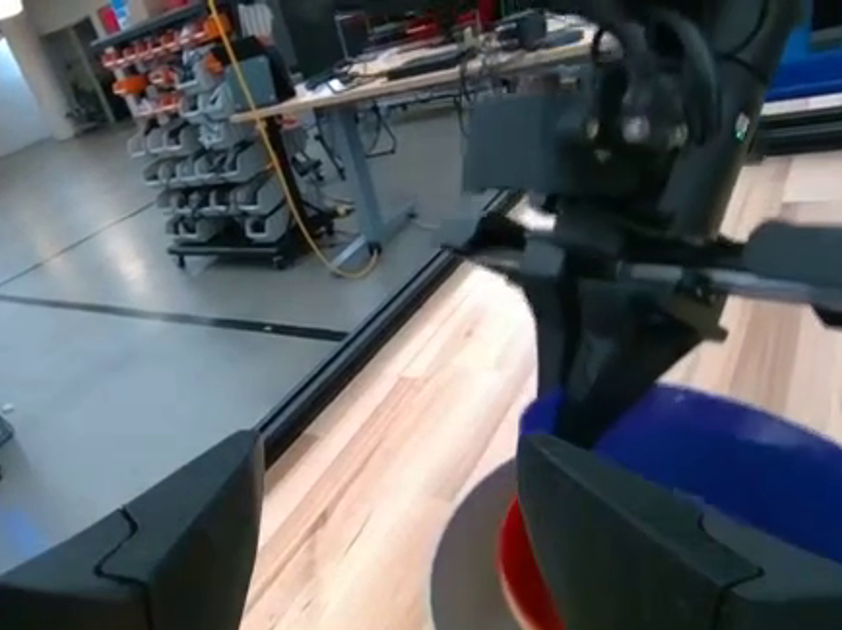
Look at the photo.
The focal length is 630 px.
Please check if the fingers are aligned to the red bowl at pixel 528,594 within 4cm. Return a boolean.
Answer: false
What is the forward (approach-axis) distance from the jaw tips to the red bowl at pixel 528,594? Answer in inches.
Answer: Moving straight along its axis, the tool tip reaches the level of the red bowl at pixel 528,594 after 2.7in.
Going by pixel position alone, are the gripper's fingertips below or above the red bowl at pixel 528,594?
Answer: In the 2D image, the gripper's fingertips are above the red bowl at pixel 528,594.
